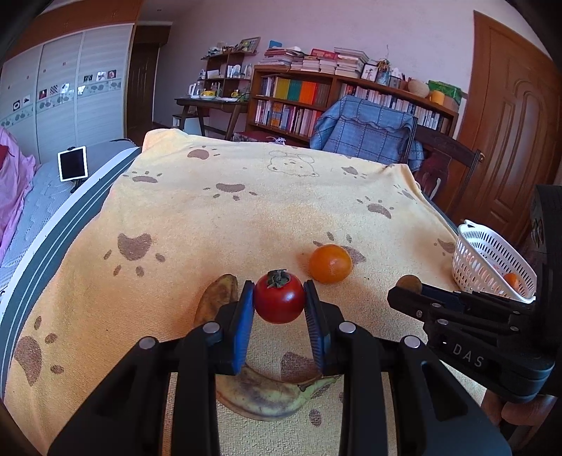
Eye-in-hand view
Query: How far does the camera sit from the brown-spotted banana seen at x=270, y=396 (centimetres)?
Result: Roughly 9.8 cm.
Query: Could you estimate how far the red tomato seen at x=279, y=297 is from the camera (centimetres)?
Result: About 10.4 cm.
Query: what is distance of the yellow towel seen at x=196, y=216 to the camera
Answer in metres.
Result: Close to 0.238 m.
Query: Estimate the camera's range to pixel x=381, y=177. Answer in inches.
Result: 18.4 in or so.
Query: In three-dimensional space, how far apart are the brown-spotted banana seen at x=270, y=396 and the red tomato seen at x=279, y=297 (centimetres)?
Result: About 6.2 cm, straight-line.
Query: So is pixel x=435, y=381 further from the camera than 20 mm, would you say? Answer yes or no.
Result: Yes
